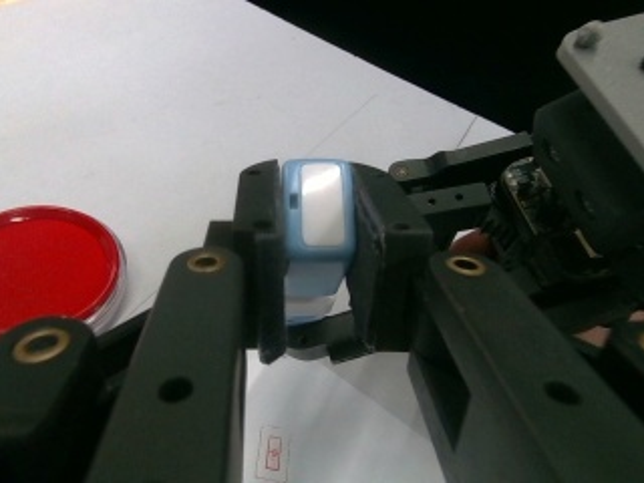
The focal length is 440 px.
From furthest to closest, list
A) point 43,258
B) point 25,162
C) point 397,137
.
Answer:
point 397,137 > point 25,162 > point 43,258

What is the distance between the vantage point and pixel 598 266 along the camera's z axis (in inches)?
5.74

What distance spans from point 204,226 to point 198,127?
10.4 cm

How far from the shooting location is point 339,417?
7.97 inches

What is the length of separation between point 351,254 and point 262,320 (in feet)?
0.085

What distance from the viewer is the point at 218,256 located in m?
0.080

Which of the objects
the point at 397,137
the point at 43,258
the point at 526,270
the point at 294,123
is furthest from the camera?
the point at 397,137

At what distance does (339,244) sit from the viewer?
0.100 m

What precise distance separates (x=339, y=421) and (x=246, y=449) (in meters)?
0.045

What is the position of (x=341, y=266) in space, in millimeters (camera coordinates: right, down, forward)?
(4, 6, 103)

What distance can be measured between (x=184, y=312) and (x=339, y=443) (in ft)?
0.506

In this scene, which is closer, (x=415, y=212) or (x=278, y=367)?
(x=415, y=212)

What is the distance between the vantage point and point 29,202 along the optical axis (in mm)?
228

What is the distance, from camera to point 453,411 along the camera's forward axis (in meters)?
0.076

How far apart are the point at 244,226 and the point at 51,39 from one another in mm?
379

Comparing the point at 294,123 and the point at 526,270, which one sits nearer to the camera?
the point at 526,270

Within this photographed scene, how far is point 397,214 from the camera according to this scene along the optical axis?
0.091m

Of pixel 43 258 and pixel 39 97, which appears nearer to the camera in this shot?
pixel 43 258

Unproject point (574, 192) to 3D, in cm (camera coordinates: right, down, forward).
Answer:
(7.3, -1.4, 13.3)

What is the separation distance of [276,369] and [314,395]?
2.2cm

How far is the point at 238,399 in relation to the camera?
58 mm

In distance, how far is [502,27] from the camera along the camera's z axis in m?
0.694

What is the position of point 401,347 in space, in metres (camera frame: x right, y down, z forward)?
(0.017, 0.023, 0.096)
